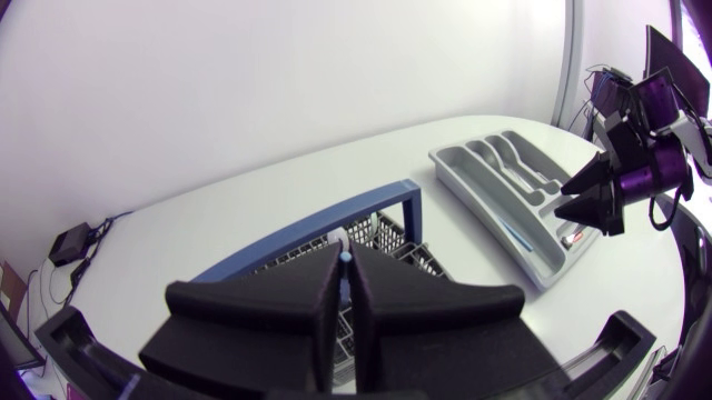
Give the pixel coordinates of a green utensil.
This photo doesn't show any green utensil.
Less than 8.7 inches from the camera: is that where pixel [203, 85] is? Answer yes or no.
No.
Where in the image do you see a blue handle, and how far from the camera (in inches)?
[323, 227], 6.6 inches
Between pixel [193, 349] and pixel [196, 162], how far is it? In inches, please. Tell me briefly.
Roughly 26.4 inches in a straight line.
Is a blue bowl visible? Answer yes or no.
No.
